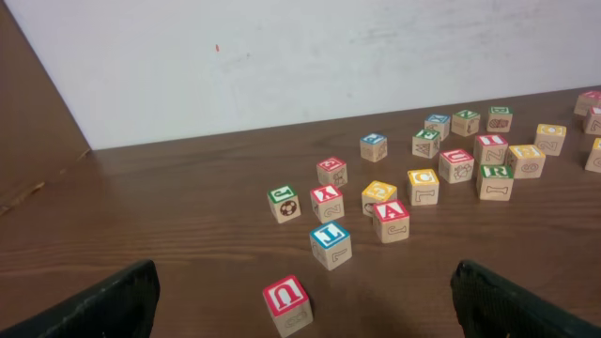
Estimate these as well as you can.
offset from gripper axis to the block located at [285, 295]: Left: 1.4 cm, down: 12.8 cm
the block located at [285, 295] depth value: 24.7 cm
